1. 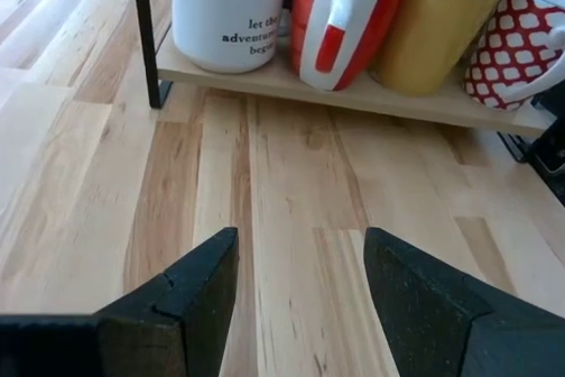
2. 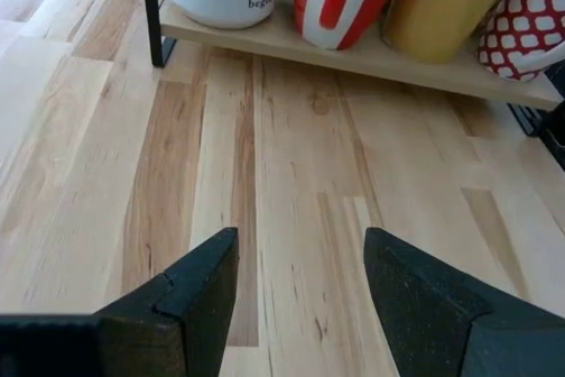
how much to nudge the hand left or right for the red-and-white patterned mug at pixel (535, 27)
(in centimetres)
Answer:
22.2 to the right
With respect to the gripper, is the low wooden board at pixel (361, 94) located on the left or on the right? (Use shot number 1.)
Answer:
right
